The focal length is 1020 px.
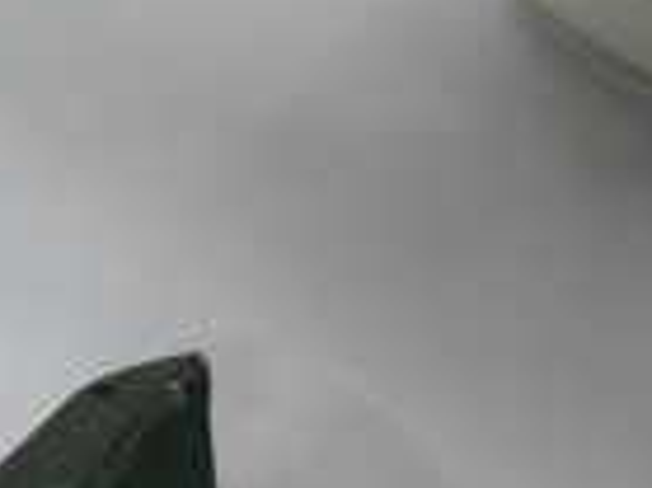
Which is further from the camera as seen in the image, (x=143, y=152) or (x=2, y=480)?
(x=143, y=152)

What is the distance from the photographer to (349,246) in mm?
123

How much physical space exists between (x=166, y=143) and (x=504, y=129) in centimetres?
4.3

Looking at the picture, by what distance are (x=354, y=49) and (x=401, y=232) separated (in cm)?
3.0

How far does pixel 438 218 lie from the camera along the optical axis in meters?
0.12

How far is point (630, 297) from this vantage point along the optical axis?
11.3cm

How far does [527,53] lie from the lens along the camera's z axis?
136 mm

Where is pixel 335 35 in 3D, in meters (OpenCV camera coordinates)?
(0.002, -0.028, 0.142)

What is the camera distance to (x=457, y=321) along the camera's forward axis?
115 mm

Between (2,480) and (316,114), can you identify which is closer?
(2,480)

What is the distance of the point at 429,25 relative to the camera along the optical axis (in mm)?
141

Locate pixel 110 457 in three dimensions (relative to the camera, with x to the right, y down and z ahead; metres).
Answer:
(-0.015, 0.015, 0.076)

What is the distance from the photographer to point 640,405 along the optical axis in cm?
10.6

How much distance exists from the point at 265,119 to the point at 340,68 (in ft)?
0.04

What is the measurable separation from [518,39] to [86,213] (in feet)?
0.20

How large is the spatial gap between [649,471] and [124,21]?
0.09 metres

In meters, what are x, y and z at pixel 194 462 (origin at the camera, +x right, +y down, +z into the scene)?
(-0.011, 0.018, 0.086)

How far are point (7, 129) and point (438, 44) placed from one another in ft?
0.19

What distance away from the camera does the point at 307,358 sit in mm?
116

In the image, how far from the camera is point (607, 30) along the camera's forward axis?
0.12 m
